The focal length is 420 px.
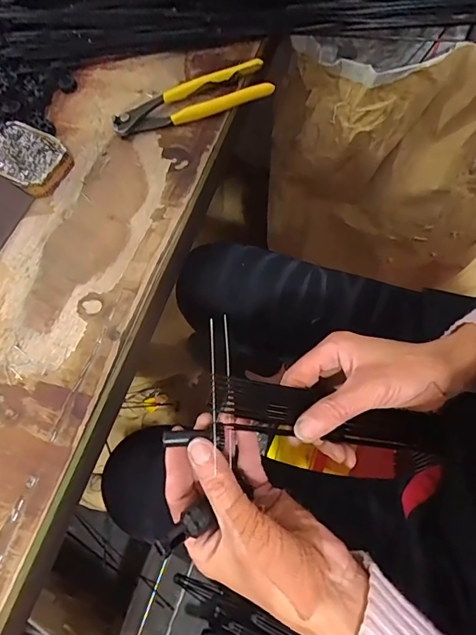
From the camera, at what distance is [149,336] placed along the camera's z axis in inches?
37.53

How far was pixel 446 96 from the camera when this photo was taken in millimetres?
445

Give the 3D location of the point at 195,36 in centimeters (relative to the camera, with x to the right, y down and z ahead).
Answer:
(-4.6, -30.3, 44.8)

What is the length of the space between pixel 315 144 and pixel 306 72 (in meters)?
0.085

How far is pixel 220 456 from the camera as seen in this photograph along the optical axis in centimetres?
25.4

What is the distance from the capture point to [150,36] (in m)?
0.456

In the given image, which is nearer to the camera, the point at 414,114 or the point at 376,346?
the point at 376,346

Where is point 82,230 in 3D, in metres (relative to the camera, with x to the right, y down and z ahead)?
(-0.150, -0.083, 0.398)

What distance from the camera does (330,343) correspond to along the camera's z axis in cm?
30.3

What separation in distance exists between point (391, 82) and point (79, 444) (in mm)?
459

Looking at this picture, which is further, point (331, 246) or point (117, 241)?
point (331, 246)

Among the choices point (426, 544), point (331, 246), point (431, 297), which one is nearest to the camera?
point (426, 544)

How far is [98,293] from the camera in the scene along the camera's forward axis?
1.216 feet

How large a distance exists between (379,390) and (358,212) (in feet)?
1.425

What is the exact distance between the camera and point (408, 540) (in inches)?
14.70

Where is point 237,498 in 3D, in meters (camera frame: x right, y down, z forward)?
(0.000, 0.108, 0.246)

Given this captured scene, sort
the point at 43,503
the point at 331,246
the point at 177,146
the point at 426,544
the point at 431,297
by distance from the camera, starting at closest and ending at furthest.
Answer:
the point at 43,503, the point at 426,544, the point at 177,146, the point at 431,297, the point at 331,246

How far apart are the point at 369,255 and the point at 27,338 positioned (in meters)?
0.558

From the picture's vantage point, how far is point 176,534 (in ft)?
0.808

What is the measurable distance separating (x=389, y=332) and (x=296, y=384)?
17.5 cm

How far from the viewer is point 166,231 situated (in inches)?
15.22

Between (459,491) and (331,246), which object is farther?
(331,246)

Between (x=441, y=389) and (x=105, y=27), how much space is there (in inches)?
19.61
